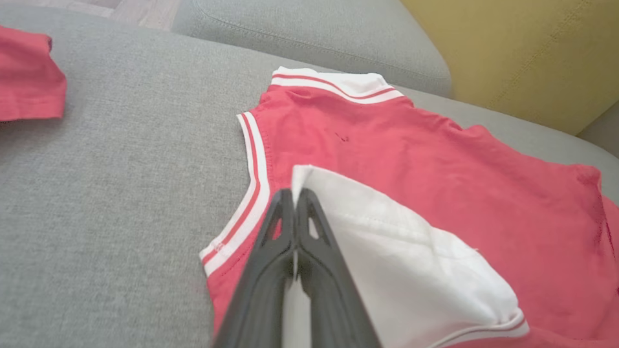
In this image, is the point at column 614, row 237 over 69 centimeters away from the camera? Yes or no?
no

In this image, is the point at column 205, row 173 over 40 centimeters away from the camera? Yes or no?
no

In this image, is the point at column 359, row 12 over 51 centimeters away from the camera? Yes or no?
yes

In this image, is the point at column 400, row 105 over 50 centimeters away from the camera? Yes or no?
no

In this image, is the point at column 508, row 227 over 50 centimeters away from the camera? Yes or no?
no

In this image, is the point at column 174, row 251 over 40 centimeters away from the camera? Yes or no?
no

